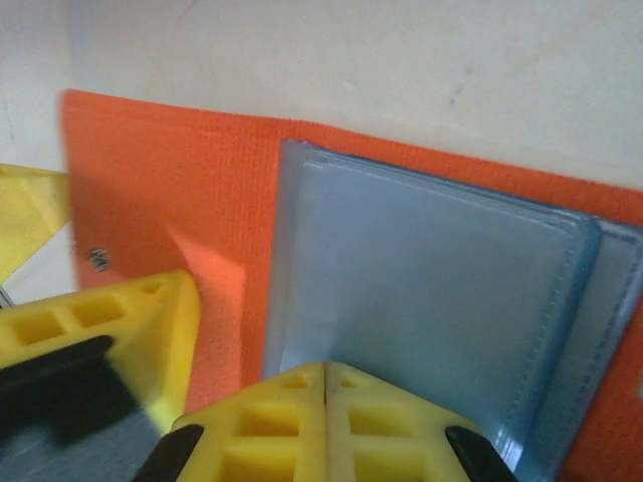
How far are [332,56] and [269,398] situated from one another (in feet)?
0.24

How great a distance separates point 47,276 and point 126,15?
249mm

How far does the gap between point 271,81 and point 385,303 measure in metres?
0.06

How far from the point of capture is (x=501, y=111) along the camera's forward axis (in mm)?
65

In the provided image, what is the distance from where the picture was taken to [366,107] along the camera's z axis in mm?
83

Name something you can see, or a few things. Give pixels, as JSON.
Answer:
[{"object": "wallet", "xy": [151, 171]}]

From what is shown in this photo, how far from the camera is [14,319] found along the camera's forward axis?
0.08 metres

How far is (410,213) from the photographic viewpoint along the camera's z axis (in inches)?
2.96

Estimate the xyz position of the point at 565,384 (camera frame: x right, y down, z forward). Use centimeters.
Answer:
(4.0, 2.3, 6.4)

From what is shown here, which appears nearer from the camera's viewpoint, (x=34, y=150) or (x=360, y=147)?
(x=360, y=147)

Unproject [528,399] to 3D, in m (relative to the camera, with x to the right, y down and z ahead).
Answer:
(0.035, 0.027, 0.066)

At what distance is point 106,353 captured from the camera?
7.5 cm

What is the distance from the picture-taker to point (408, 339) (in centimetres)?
8.0

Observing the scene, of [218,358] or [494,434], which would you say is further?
[218,358]

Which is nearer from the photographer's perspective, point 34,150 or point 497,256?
point 497,256

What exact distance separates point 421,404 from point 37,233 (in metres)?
0.17

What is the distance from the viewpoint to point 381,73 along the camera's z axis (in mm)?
79

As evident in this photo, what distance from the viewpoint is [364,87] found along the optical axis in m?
0.08
